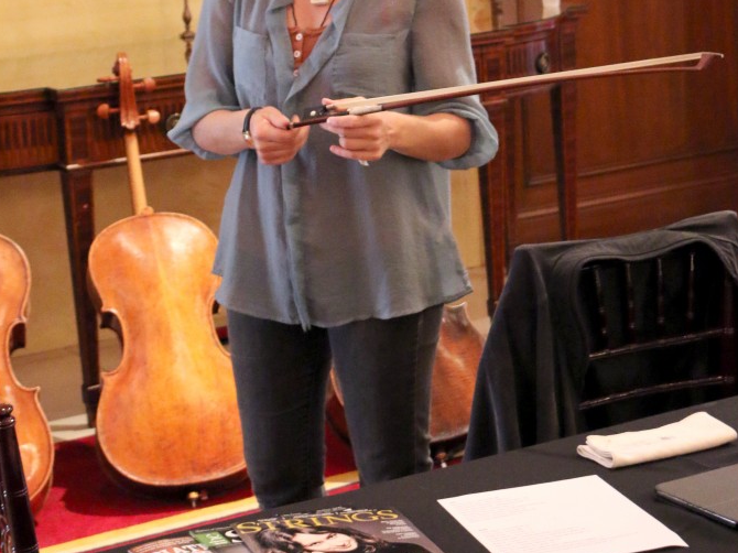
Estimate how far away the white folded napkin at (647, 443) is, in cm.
165.7
